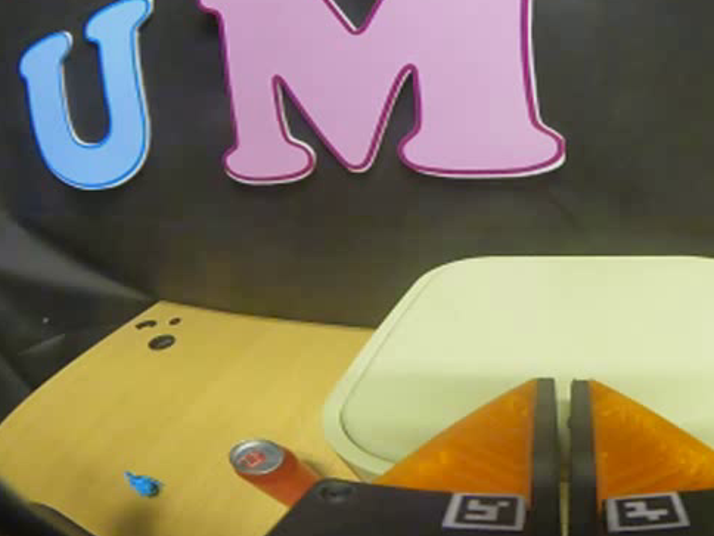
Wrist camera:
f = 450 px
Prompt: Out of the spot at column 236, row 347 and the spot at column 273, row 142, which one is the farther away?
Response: the spot at column 236, row 347

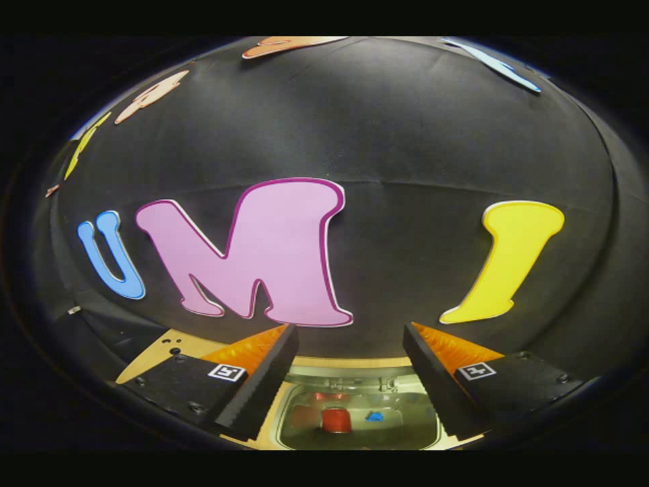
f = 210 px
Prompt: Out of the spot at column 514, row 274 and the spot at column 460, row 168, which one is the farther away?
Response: the spot at column 514, row 274

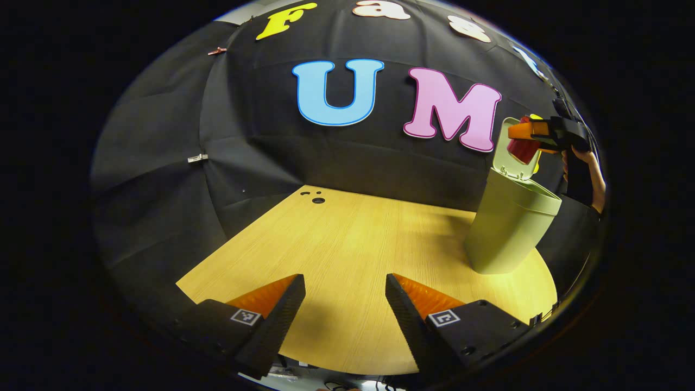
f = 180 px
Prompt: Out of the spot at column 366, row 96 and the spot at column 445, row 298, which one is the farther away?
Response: the spot at column 366, row 96

